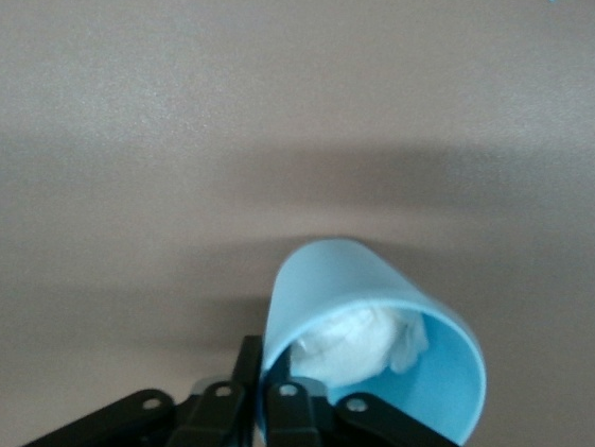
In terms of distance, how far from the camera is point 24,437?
0.23 metres

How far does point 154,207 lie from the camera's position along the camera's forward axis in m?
0.20

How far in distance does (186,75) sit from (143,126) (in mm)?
32

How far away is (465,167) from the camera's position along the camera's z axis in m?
0.20

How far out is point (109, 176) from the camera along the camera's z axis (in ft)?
0.66

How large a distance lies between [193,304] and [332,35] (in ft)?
0.49

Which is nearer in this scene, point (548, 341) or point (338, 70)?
point (338, 70)

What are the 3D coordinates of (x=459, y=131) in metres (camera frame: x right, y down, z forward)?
(0.079, -0.045, 0.199)

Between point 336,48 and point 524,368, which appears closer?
point 336,48

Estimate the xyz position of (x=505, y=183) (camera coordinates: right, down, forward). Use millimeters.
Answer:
(103, -20, 205)

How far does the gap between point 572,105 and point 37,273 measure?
28.0cm

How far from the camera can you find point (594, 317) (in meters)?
0.22

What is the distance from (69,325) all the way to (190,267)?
0.07m

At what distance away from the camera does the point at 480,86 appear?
19.5 cm

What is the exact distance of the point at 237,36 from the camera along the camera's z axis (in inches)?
7.41

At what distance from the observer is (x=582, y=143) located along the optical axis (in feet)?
0.66

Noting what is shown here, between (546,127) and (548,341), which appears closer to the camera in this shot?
(546,127)

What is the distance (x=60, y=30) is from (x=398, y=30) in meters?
0.16

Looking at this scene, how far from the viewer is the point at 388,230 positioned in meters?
0.21

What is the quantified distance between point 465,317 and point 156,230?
0.549 feet

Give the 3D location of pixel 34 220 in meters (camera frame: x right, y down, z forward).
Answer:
(-0.133, -0.002, 0.204)
